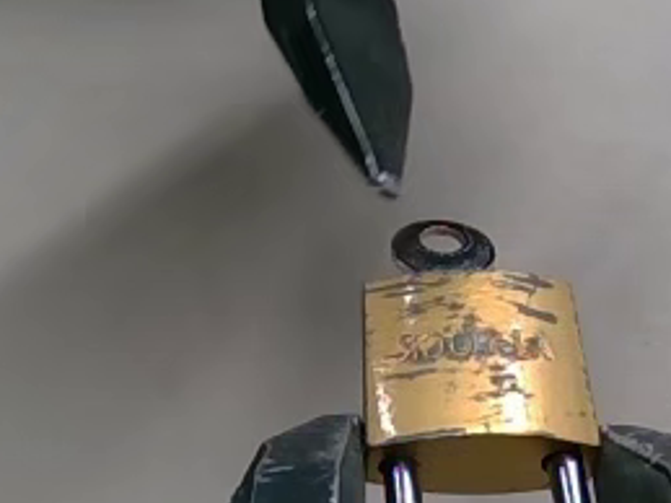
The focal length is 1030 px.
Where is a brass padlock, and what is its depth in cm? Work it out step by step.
Position in the image: (477, 382)
Edges: (366, 430), (596, 426)
Size in pixels = sqrt((596 - 366)^2 + (430 - 426)^2) = 230 px
Actual size ≈ 2.3 cm
Depth = focal length * actual size / size in pixels = 1030 * 2.3 / 230 = 10.3 cm
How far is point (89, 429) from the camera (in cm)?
20.4
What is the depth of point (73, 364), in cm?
21.2
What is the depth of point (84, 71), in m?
0.270
